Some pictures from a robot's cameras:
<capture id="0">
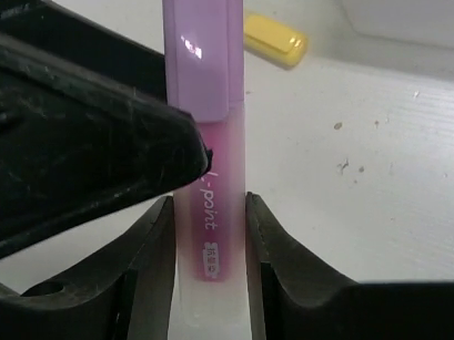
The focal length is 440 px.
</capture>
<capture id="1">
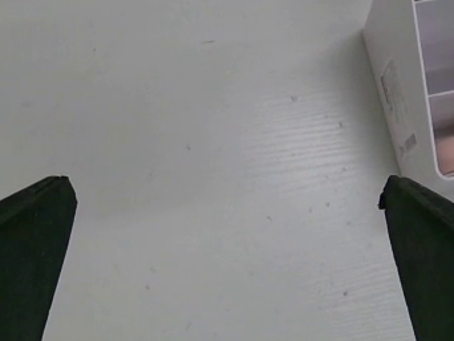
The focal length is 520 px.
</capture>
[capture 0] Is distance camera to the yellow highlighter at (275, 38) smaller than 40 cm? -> yes
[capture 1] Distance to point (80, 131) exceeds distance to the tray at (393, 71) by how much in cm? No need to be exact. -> 6
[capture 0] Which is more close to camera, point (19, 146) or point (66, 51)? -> point (19, 146)
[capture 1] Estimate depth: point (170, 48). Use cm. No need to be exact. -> 41
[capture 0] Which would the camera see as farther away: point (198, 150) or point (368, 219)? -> point (368, 219)
